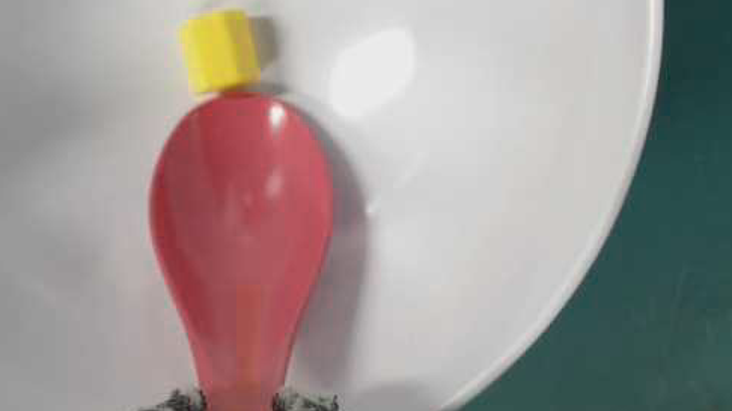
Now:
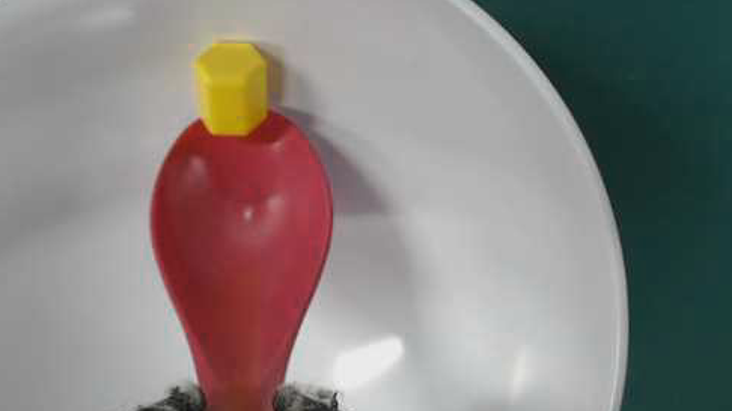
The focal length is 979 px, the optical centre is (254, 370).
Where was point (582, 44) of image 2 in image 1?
out of view
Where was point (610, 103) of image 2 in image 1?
out of view
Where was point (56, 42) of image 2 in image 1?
out of view
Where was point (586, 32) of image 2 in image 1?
out of view
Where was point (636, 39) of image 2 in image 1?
out of view
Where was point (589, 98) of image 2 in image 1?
out of view
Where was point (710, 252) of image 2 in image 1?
out of view
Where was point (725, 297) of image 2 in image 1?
out of view
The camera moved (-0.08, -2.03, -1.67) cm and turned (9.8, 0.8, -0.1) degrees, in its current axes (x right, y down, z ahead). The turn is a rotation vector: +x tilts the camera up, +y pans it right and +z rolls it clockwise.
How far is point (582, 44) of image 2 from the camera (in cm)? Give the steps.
In image 1: out of view, so can't triangulate
Depth by eye ≈ 22.9 cm
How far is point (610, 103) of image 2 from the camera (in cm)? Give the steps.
In image 1: out of view, so can't triangulate
Depth by eye ≈ 22.9 cm
